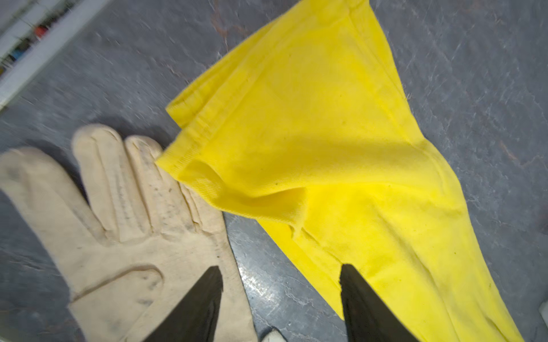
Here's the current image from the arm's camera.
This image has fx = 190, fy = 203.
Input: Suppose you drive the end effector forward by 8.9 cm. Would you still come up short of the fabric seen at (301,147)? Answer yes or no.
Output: yes
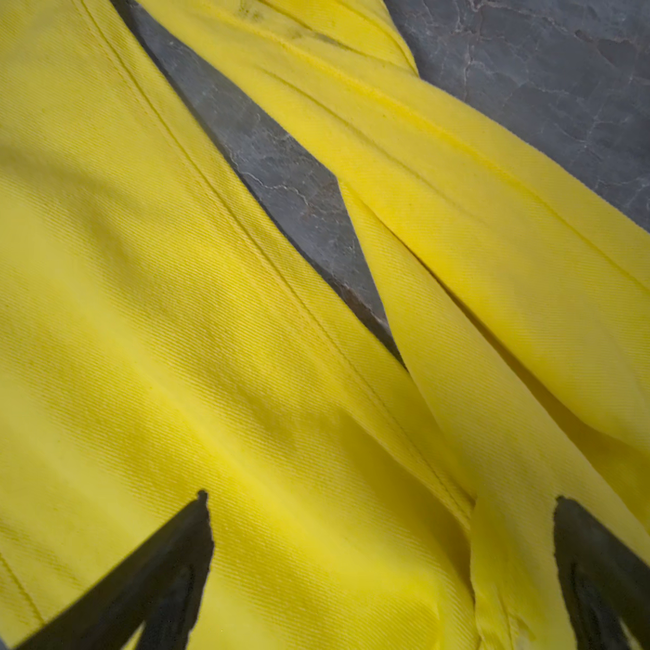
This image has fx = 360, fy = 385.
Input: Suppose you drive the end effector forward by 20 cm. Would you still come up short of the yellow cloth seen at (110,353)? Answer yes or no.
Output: no
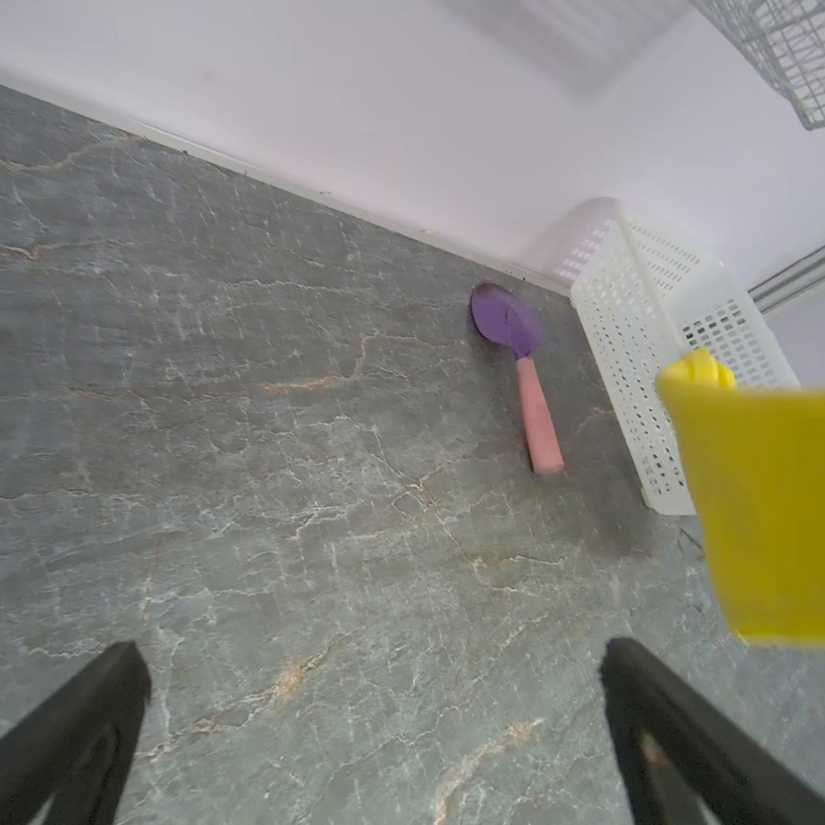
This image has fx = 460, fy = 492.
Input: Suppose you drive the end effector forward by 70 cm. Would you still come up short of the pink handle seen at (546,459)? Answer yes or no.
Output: no
